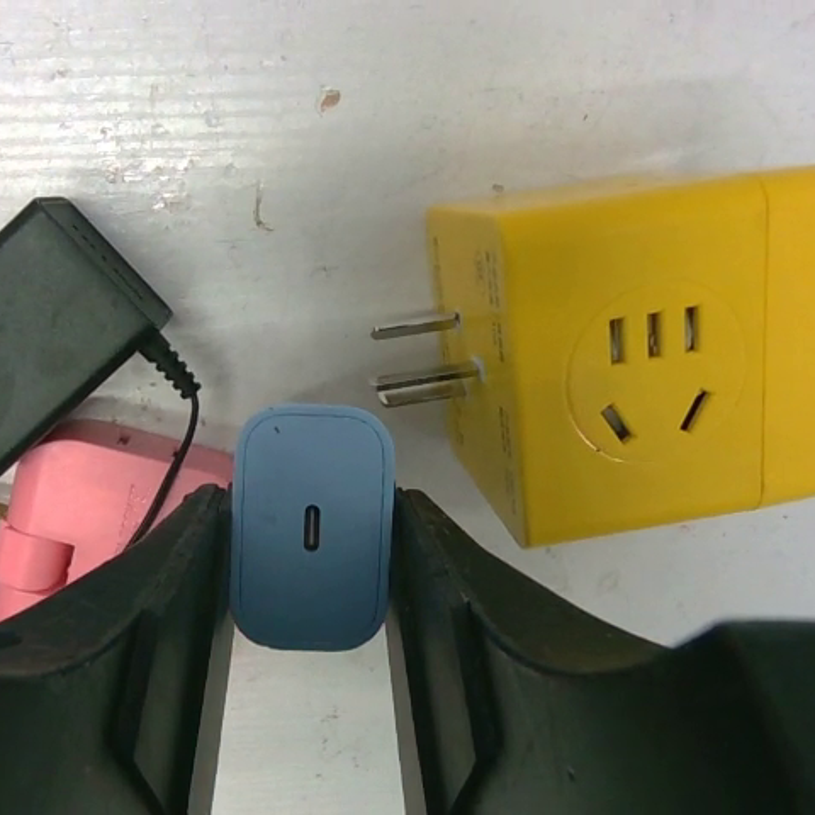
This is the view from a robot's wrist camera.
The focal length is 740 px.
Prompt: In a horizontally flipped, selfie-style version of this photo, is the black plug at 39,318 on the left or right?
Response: right

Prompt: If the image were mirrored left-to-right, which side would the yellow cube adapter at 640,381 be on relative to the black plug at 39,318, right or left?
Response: left

